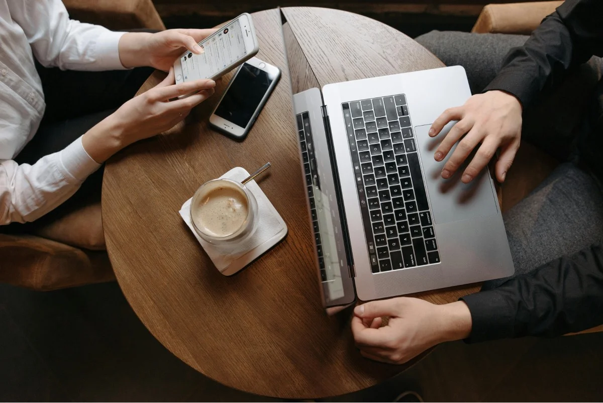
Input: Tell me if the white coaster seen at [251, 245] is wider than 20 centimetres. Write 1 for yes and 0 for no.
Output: 0
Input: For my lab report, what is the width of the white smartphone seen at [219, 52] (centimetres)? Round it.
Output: 6
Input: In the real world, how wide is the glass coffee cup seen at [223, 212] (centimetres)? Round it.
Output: 9
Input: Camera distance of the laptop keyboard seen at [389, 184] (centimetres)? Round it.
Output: 65
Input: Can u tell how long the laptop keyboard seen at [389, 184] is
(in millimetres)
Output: 250
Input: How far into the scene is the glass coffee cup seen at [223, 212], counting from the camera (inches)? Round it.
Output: 24
